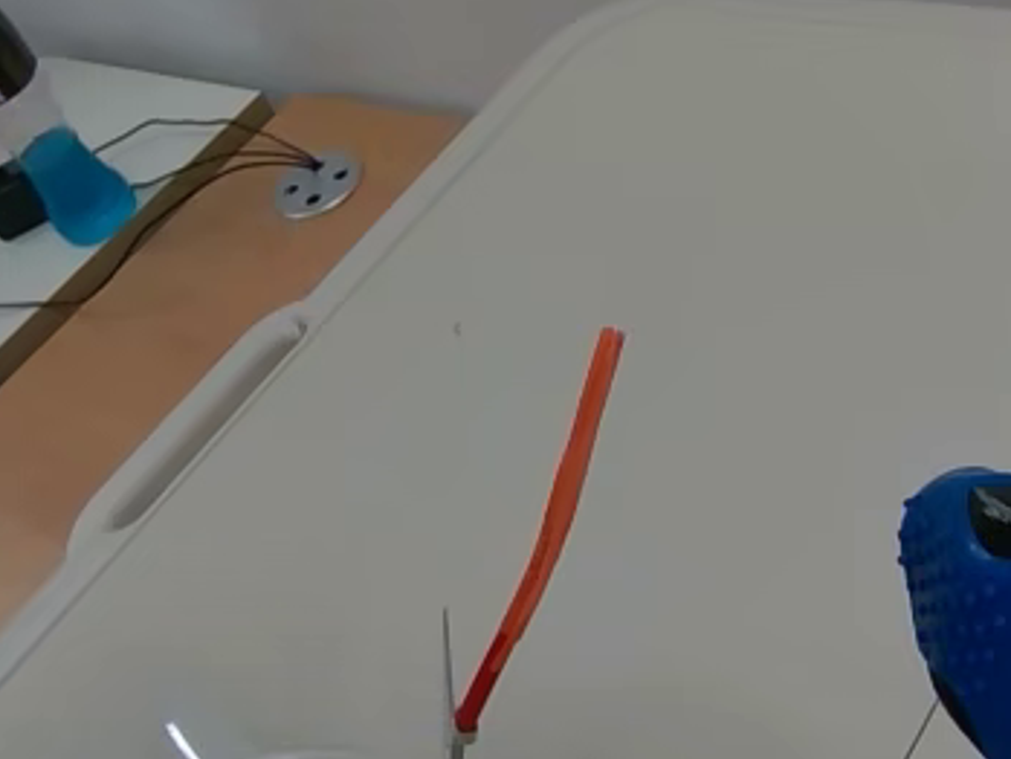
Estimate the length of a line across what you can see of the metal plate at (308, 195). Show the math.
True size ≈ 7.0 cm
Edges: (282, 210), (356, 160)
Apparent size = sqrt((356 - 282)^2 + (210 - 160)^2) = 89 px
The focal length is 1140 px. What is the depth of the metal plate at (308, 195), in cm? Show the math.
Distance from the camera = focal length * true size / apparent size = 1140 * 7.0 / 89 = 89.7 cm
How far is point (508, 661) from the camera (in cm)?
31.5
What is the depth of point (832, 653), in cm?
28.8
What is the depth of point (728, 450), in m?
0.335
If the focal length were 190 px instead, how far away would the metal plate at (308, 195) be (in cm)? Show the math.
Distance from the camera = focal length * true size / apparent size = 190 * 7.0 / 89 = 14.9 cm
